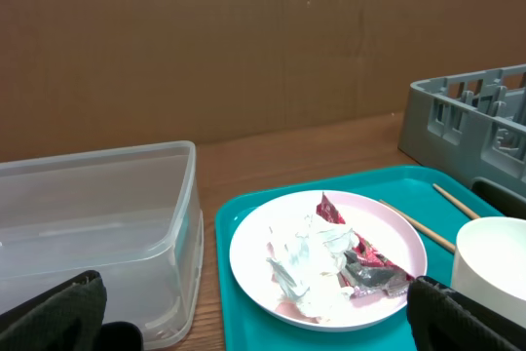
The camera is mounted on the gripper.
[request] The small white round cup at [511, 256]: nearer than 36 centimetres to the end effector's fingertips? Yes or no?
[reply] yes
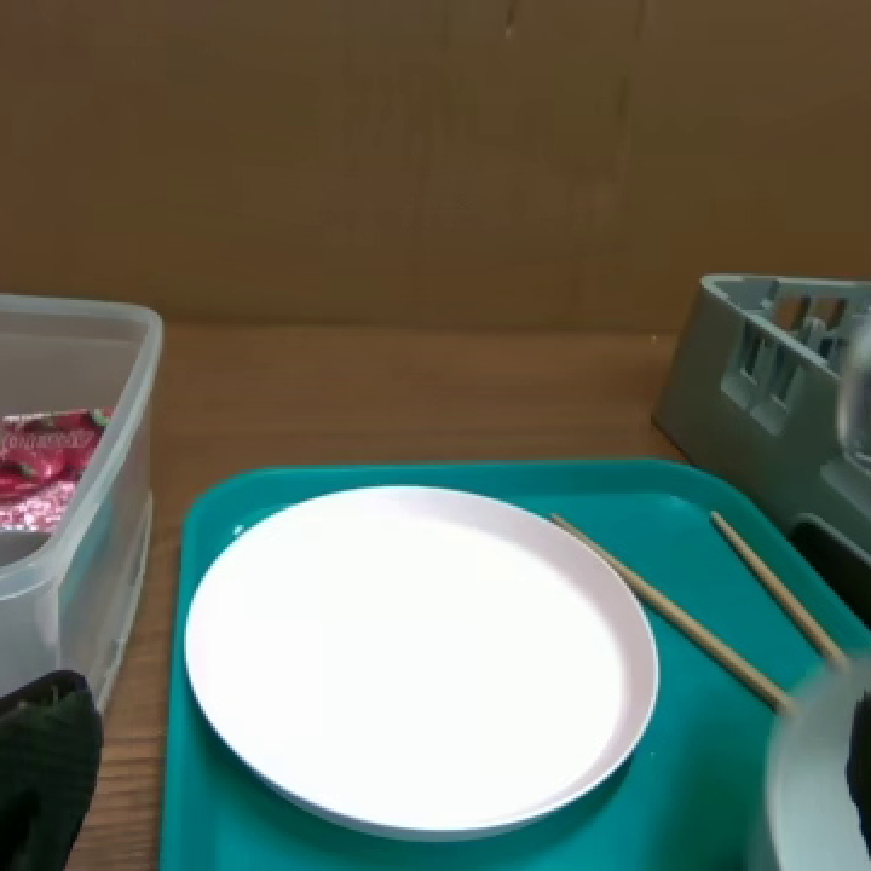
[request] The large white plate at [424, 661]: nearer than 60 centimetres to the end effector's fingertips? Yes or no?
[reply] yes
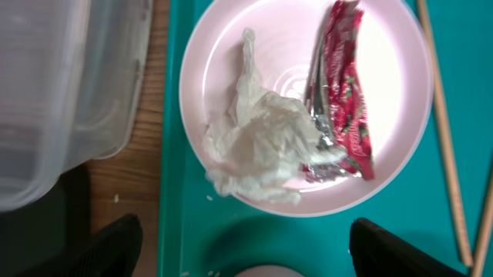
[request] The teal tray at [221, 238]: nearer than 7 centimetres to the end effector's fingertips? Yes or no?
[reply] no
